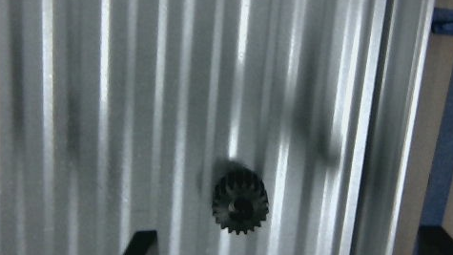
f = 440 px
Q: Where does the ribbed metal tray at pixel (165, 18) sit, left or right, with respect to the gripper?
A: left
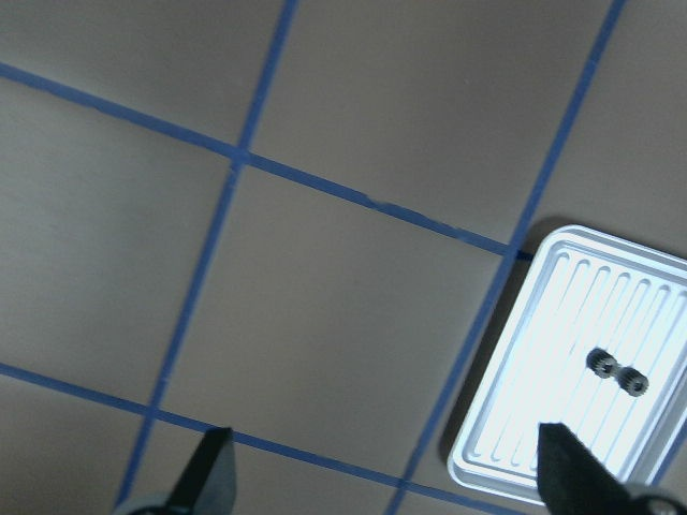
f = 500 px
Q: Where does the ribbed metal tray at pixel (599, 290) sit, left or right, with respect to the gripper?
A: right
